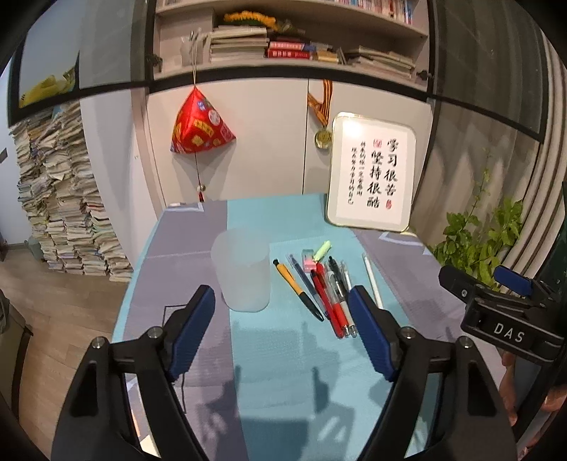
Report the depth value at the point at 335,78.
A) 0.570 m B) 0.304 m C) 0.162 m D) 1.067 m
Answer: A
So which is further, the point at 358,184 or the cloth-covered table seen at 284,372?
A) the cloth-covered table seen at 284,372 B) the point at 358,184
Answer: B
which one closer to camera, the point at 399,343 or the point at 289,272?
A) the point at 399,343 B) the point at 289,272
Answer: A
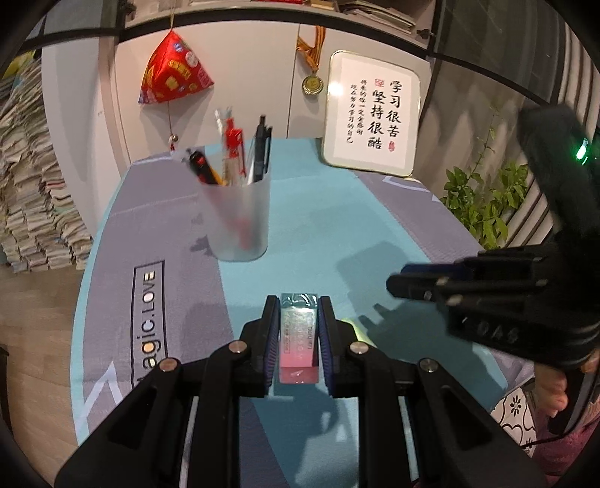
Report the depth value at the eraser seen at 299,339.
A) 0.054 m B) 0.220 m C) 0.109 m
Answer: C
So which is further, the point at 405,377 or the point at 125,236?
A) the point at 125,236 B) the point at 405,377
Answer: A
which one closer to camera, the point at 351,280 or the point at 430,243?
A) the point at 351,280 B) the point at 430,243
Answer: A
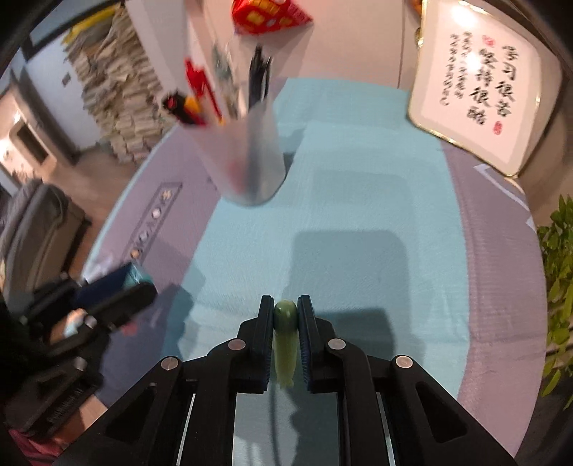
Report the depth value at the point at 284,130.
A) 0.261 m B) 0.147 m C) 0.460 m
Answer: A
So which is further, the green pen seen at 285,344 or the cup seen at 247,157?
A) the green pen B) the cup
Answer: B
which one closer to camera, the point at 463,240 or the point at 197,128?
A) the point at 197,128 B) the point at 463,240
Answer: A
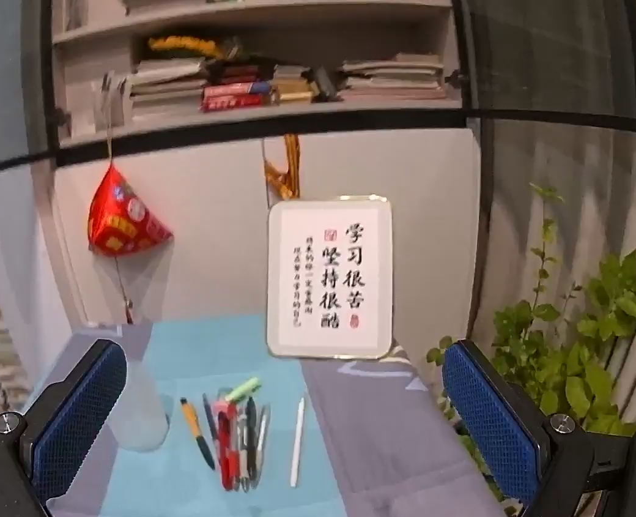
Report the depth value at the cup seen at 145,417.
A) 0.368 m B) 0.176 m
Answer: A
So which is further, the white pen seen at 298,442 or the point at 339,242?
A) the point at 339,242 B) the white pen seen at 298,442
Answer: A
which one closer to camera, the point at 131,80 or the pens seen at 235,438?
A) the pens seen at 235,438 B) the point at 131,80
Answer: A
